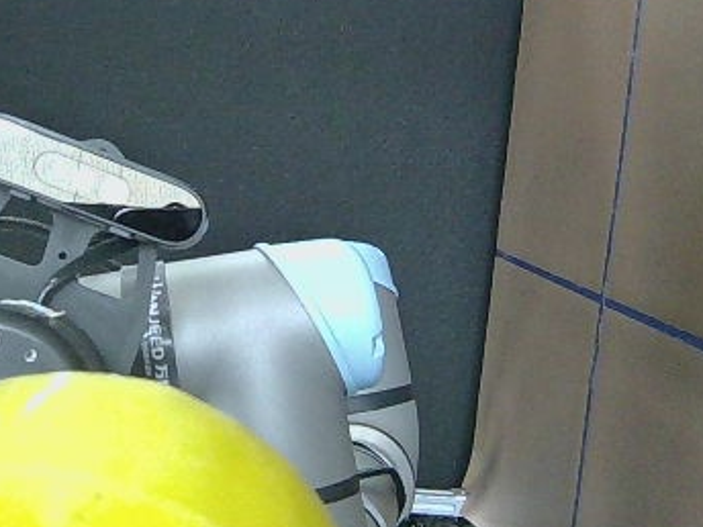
| point <685, 317> depth (from camera) | 0.9 m |
| point <573, 109> depth (from camera) | 1.2 m |
| point <444, 309> depth (from camera) | 1.5 m |
| point <254, 68> depth (from camera) | 1.4 m |
